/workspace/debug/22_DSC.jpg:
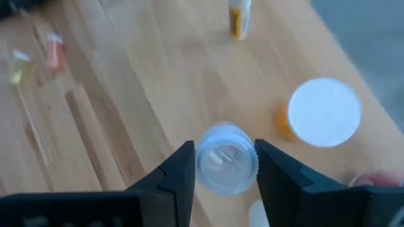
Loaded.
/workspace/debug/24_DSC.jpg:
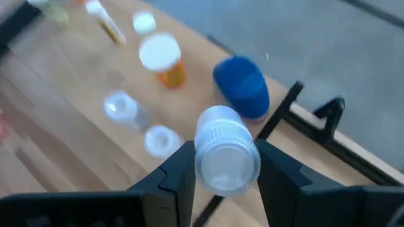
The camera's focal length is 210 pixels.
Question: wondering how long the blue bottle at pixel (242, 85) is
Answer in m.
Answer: 0.064 m

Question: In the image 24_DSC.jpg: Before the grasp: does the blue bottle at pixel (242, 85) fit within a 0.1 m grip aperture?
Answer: yes

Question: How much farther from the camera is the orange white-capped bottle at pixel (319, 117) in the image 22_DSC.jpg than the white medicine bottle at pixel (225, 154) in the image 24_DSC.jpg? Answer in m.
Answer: 0.043 m

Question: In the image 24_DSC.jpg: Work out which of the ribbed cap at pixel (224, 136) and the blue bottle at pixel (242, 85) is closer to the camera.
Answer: the ribbed cap

